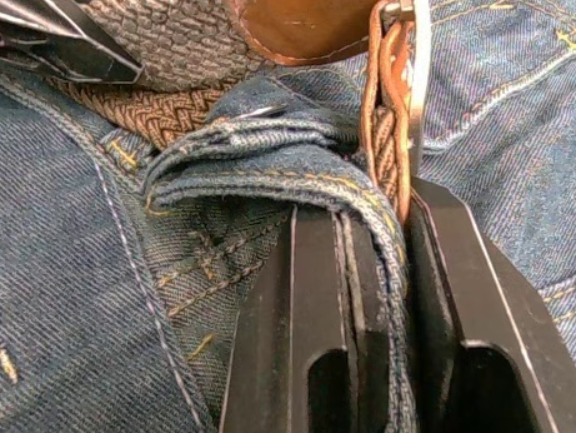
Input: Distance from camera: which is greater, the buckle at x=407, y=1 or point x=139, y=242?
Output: Point x=139, y=242.
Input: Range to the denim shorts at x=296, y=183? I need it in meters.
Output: 0.076 meters.
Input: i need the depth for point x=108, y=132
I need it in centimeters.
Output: 13.7 centimeters.
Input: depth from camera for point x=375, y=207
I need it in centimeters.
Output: 7.2 centimeters.
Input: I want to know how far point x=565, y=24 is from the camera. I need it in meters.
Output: 0.160 meters.
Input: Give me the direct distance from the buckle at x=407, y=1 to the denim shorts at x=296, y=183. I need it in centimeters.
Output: 3.9 centimeters.
